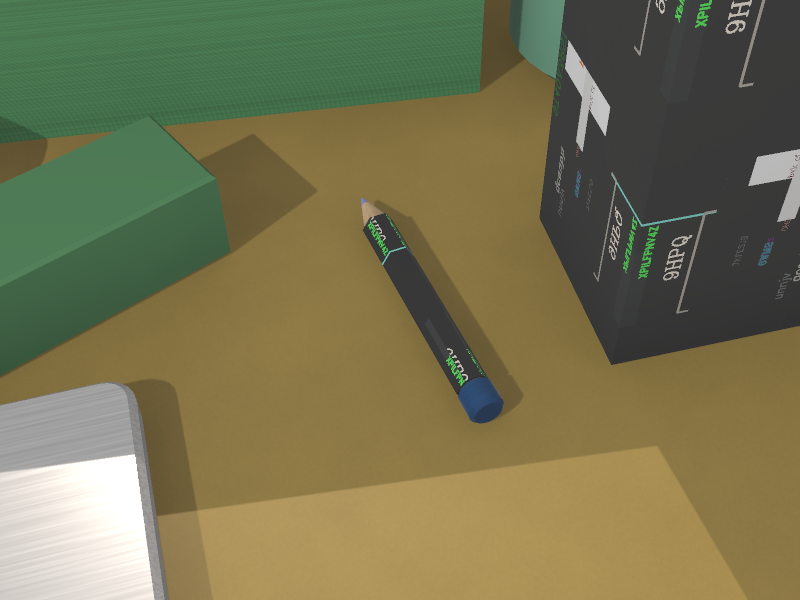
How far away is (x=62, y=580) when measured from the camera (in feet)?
0.793

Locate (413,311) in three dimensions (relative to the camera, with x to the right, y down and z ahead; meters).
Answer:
(0.004, 0.003, 0.303)

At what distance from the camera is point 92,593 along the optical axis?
0.240 metres

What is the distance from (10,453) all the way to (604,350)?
0.161 metres

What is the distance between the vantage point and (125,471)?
261 millimetres

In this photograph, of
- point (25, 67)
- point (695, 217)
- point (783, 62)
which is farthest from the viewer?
point (25, 67)

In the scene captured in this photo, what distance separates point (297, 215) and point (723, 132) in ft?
0.481

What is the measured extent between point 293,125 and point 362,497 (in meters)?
0.153

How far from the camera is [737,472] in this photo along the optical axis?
27.3 centimetres

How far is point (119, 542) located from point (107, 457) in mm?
25

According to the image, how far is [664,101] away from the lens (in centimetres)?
23.0

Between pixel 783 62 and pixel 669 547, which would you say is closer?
pixel 783 62

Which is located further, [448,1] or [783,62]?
[448,1]

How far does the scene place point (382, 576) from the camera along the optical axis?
255 mm

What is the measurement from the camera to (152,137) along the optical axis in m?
0.316

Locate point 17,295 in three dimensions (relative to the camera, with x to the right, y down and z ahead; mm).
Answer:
(-102, -1, 283)

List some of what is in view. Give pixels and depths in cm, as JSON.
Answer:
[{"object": "pencil", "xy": [432, 317], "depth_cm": 29.7}]

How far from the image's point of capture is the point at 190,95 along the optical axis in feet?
1.192
